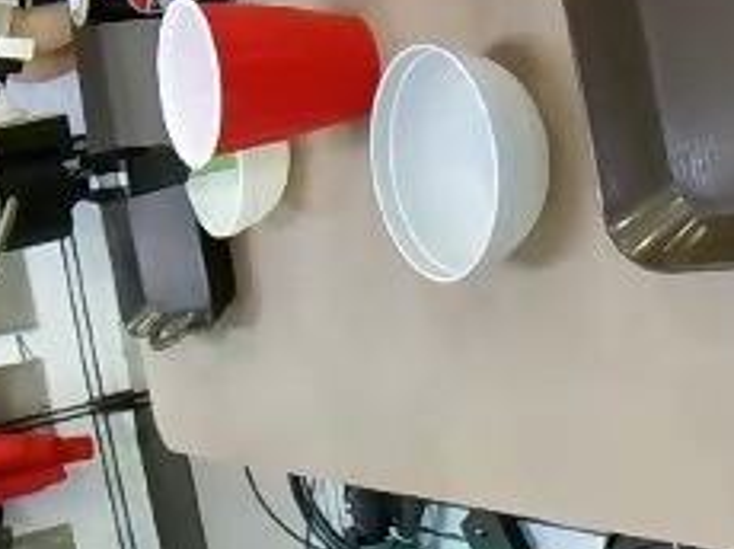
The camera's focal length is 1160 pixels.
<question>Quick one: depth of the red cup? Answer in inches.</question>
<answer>23.6</answer>
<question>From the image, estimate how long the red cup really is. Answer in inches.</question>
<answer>5.0</answer>
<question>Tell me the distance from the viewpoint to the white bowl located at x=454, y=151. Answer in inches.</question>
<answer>23.1</answer>
